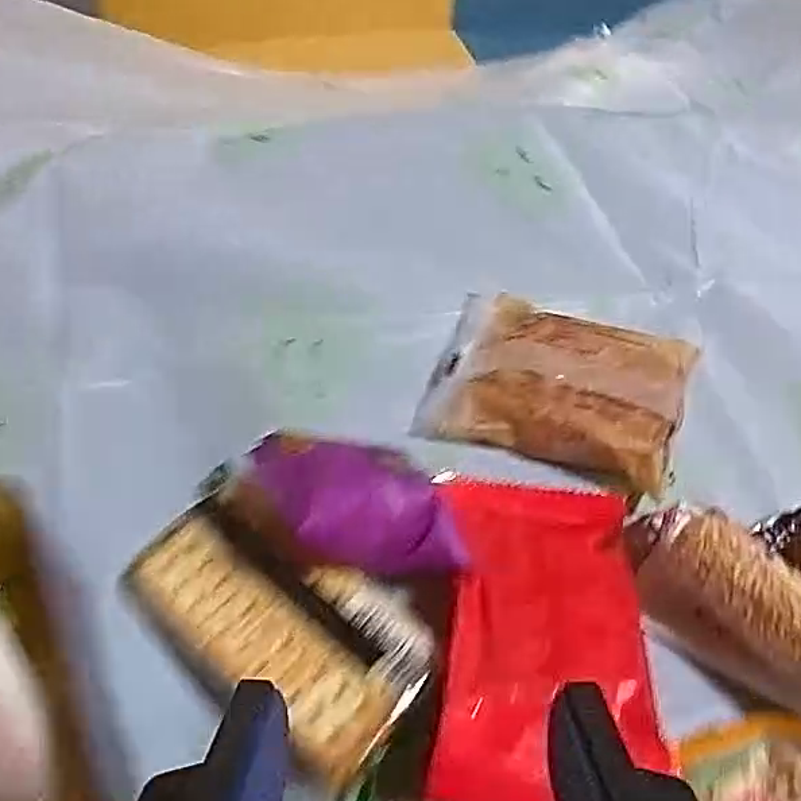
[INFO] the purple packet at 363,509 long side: 58 mm
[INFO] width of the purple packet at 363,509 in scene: 34 mm
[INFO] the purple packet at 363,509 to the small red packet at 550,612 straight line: 59 mm
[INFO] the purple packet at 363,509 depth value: 219 mm
